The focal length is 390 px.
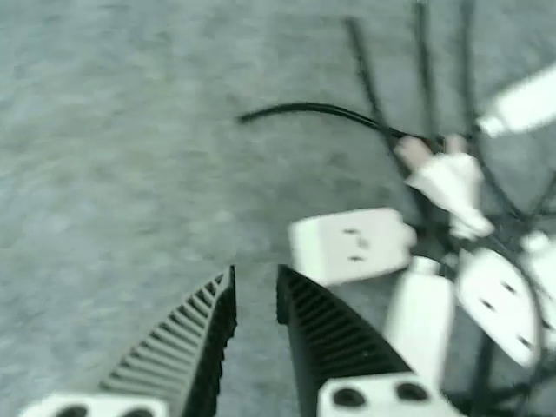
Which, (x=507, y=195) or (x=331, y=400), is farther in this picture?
(x=507, y=195)

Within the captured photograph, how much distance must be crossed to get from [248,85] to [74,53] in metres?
0.068

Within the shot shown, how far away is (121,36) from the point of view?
0.154 m

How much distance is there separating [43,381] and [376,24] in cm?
20.5

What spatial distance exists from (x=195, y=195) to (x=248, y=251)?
1.29 inches

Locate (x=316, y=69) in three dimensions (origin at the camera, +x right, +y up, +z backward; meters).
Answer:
(0.019, 0.054, -0.159)

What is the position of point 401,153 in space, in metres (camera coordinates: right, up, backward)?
(0.056, 0.022, -0.167)

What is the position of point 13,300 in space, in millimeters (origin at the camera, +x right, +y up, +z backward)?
(-108, -40, -166)

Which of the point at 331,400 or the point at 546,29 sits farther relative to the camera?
the point at 546,29

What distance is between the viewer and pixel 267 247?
17.0 centimetres

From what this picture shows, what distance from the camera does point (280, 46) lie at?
0.156 meters

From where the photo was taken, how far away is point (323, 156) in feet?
0.543

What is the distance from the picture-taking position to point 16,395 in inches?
6.74

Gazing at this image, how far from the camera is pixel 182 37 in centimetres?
15.6

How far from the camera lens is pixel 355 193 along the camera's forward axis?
0.169 m

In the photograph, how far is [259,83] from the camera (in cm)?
15.9

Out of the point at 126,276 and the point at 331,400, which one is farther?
the point at 126,276

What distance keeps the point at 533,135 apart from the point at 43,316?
223 mm

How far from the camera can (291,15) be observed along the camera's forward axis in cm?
15.5

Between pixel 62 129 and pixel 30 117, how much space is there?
0.041 ft

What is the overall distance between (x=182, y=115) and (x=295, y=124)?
4.6cm
